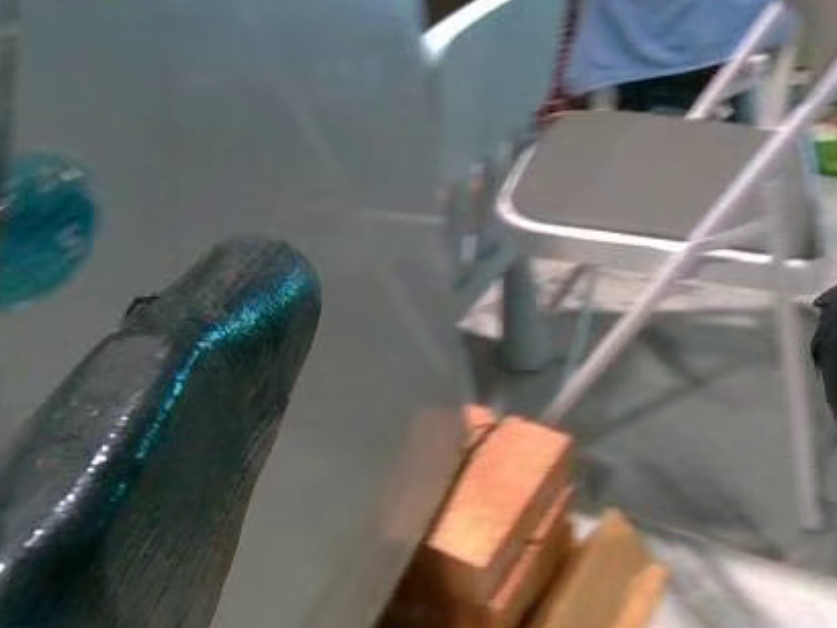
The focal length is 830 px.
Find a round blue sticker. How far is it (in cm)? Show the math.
Location: (17, 230)
Opposite edges: (0, 183), (48, 294)
Span in pixels = sqrt((48 - 0)**2 + (294 - 183)**2) = 121 px
True span ~ 5.4 cm
Depth = focal length * true span / span in pixels = 830 * 5.4 / 121 = 37.0 cm
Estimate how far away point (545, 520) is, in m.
0.898
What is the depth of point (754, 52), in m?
1.101
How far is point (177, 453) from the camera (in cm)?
6.5
